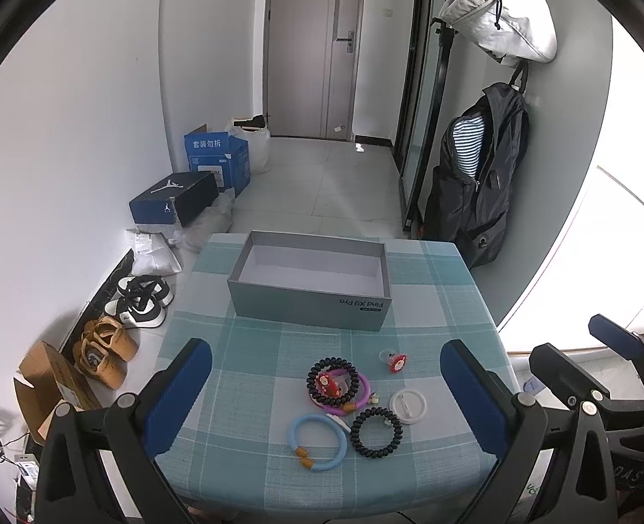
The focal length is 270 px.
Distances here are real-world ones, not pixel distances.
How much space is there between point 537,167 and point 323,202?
1112 millimetres

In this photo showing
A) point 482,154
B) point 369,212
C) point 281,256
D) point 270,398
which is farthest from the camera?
point 369,212

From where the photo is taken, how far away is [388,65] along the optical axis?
5.970 ft

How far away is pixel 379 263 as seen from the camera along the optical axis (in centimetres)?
36.4

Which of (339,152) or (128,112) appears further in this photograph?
(339,152)

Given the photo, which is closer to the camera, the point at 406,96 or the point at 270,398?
the point at 270,398

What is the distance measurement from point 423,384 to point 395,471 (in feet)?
0.342

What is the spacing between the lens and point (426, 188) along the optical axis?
3.478 ft

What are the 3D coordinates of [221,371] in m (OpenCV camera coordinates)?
(-0.110, 0.119, 0.262)

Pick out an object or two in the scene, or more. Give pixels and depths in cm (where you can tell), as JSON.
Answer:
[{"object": "light blue bangle", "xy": [317, 441]}, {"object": "teal checked cloth", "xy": [255, 362], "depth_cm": 27.5}, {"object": "blue carton", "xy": [216, 159], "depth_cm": 125.4}, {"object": "black backpack", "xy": [477, 175], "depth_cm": 48.3}, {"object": "small red charm", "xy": [396, 361], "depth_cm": 26.8}, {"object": "shoe box", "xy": [173, 199], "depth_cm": 85.9}]

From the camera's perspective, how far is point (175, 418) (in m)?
0.068

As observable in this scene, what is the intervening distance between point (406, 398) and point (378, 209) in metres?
1.239

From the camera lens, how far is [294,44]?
178.4 centimetres

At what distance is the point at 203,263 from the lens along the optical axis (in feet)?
1.259

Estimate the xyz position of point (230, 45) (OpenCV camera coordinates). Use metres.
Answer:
(-0.666, -1.567, 1.390)

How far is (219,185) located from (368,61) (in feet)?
5.566

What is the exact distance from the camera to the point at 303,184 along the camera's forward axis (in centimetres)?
157.1

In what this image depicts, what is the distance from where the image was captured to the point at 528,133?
1.295 ft
